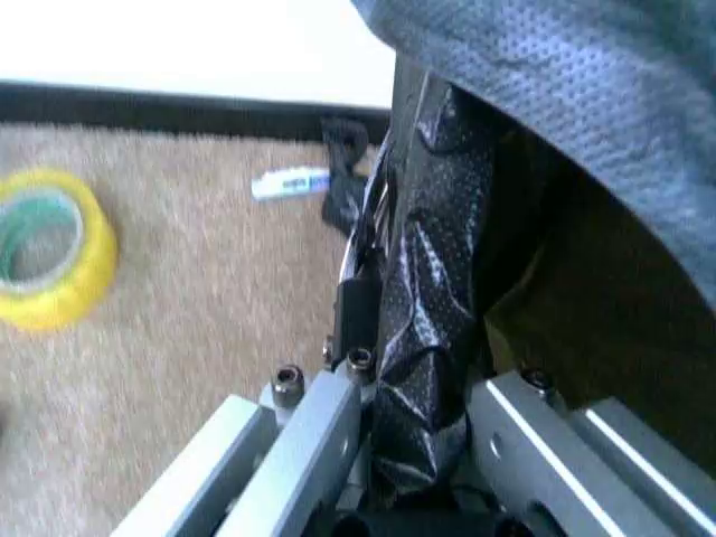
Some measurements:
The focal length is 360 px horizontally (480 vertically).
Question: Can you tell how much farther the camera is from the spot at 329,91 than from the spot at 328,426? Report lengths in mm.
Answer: approximately 374 mm

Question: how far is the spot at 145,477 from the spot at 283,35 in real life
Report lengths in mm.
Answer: approximately 361 mm

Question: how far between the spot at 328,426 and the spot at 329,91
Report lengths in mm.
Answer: approximately 421 mm

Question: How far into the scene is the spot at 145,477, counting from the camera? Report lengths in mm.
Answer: approximately 339 mm

